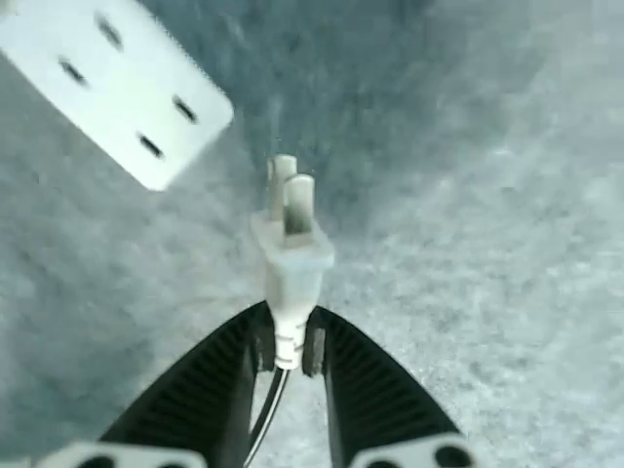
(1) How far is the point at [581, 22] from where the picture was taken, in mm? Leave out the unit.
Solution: 118
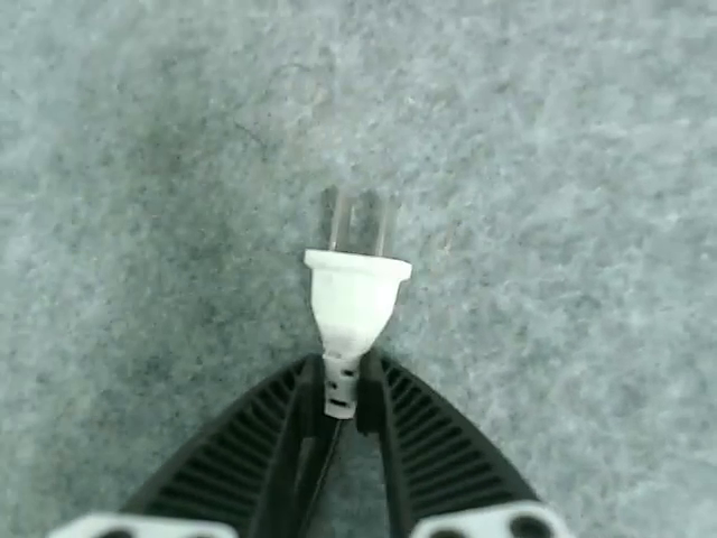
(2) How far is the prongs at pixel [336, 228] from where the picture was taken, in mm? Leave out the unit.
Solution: 141
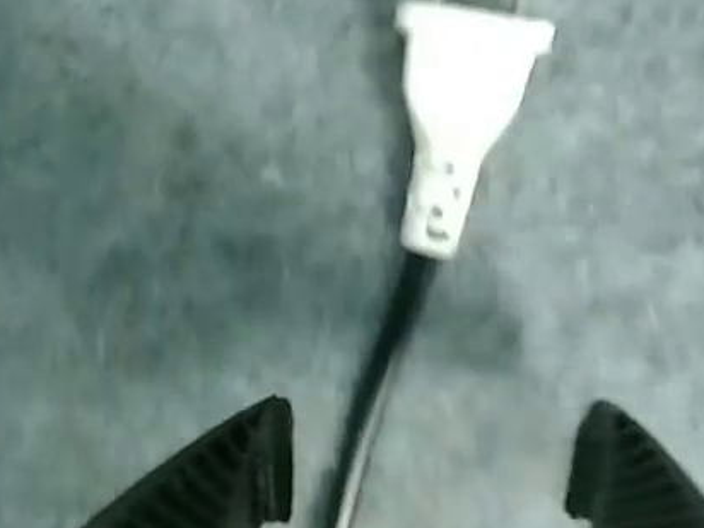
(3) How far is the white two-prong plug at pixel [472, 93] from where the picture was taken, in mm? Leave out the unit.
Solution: 130
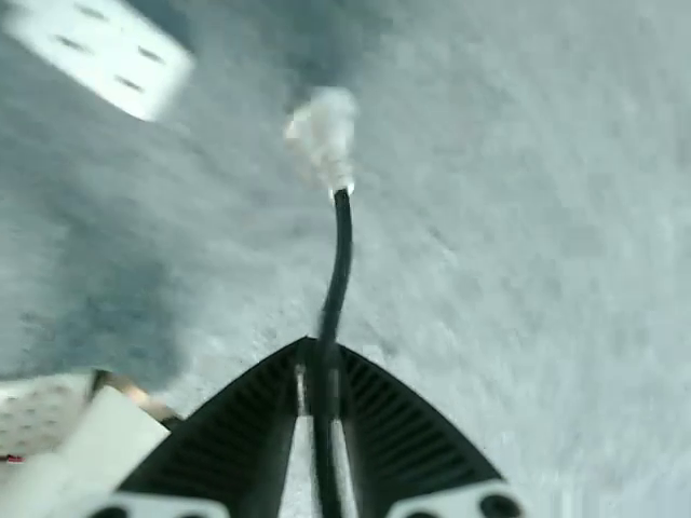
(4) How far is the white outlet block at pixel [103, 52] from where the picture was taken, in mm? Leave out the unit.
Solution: 164
